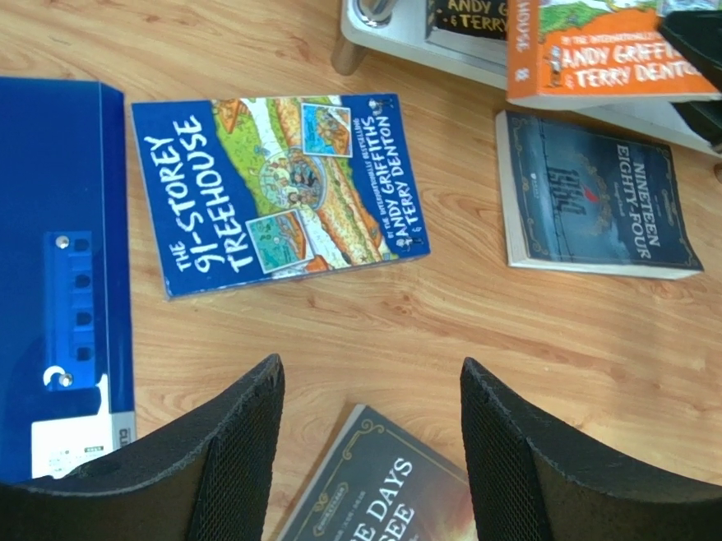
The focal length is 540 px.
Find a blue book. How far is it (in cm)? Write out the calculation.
Pixel: (284, 202)
Edges: (148, 201), (410, 160)
Size in pixels = √((410 − 148)² + (201 − 160)²) = 265 px
Physical size ≈ 19.6 cm
Depth = focal length × physical size / size in pixels = 540 × 19.6 / 265 = 39.9 cm
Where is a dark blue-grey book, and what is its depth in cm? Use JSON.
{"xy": [591, 206], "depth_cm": 49.6}
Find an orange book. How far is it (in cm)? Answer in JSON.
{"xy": [591, 54], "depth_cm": 33.6}
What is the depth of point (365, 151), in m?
0.410
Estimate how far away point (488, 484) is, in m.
0.111
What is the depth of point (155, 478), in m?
0.068
